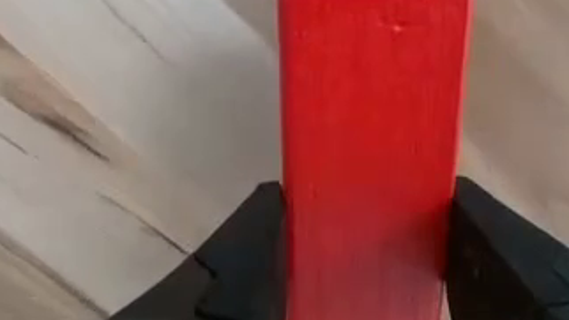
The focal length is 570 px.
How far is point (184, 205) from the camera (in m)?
0.139
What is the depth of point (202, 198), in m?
0.138
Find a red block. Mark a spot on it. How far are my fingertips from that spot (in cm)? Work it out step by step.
Where the fingertips would meet: pixel (359, 205), depth: about 10.9 cm
Red block: pixel (373, 29), depth: about 8.4 cm
Ahead = object depth - fingertip depth = 8.4 - 10.9 = -2.5 cm
Right of the fingertips: about 0.0 cm
Down from the fingertips: about -3.0 cm
Total distance = sqrt(ahead^2 + right^2 + down^2) = sqrt((-2.5)^2 + 0.0^2 + (-3.0)^2) = 3.9 cm
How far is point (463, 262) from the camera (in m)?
0.077
